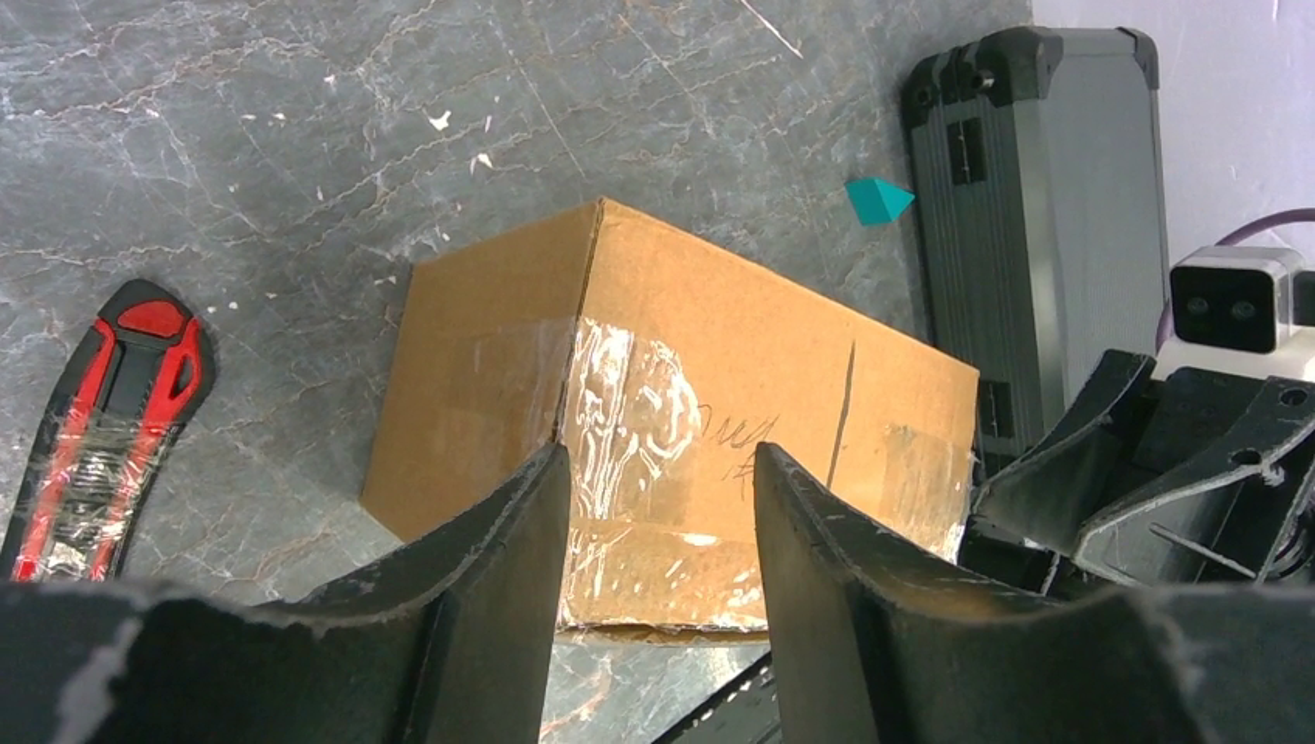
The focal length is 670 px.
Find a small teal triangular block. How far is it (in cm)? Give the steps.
Pixel: (878, 200)
Opposite edges: (853, 206), (909, 192)
Apparent size = √((909 − 853)² + (206 − 192)²) = 58 px
Physical size ≈ 3.9 cm
Depth = focal length × physical size / apparent size = 670 × 3.9 / 58 = 45.1 cm
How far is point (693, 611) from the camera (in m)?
0.200
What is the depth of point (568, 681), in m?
0.351
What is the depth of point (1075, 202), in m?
0.464
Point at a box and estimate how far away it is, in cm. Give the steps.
Pixel: (605, 337)
Opposite edges: (585, 627), (752, 264)
Apparent size = √((752 − 585)² + (627 − 264)²) = 400 px
Physical size ≈ 11.4 cm
Depth = focal length × physical size / apparent size = 670 × 11.4 / 400 = 19.1 cm
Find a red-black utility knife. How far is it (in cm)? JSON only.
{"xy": [134, 383], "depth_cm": 22.7}
